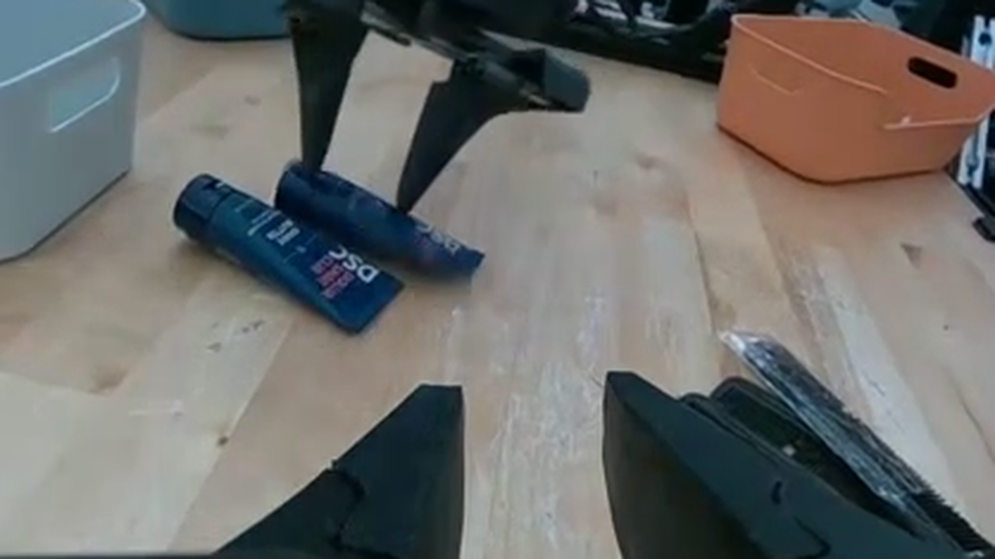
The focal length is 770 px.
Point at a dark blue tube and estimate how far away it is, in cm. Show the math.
Location: (291, 255)
Opposite edges: (185, 193), (381, 310)
Apparent size = √((381 - 185)² + (310 - 193)²) = 228 px
Actual size ≈ 10.2 cm
Distance from the camera = focal length × actual size / apparent size = 770 × 10.2 / 228 = 34.4 cm
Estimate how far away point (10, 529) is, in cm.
22.3
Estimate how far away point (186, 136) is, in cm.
44.1
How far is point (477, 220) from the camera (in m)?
0.423
